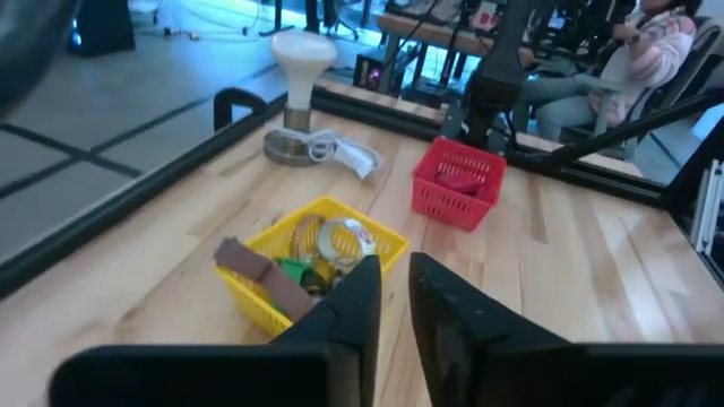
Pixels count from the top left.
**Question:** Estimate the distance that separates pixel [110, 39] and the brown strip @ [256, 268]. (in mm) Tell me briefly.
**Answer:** Close to 3772 mm.

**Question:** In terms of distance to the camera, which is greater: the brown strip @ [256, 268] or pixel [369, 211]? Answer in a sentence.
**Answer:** Pixel [369, 211] is deeper.

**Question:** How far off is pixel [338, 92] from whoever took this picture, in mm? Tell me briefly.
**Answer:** 823 mm or so.

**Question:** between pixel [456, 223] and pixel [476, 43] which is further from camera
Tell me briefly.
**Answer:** pixel [476, 43]

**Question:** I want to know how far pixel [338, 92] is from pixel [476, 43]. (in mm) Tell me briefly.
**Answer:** About 1177 mm.

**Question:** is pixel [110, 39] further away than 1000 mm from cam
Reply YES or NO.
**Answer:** YES

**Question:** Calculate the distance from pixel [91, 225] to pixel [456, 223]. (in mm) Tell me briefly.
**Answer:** About 421 mm, straight-line.

